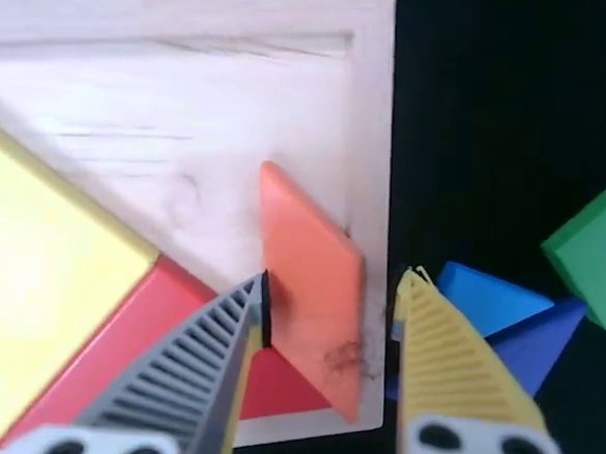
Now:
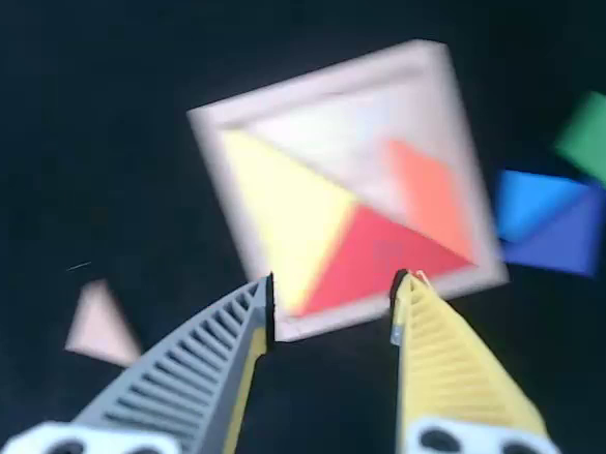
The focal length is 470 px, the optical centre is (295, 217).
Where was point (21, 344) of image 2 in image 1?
out of view
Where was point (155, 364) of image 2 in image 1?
on the gripper
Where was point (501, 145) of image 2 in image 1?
[451, 212]
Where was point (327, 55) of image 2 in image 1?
out of view
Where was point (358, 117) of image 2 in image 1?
[204, 103]
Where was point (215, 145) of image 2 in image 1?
out of view
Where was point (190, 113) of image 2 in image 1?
out of view
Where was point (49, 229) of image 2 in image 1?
out of view
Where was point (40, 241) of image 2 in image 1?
out of view
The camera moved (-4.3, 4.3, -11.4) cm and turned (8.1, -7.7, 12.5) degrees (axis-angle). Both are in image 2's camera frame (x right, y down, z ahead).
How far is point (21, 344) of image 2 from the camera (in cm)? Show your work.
Match in image 1: out of view, so can't triangulate
Estimated depth: about 24.1 cm
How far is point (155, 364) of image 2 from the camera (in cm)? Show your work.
Match in image 1: it moves with the camera, so can't triangulate
Estimated depth: about 9.2 cm
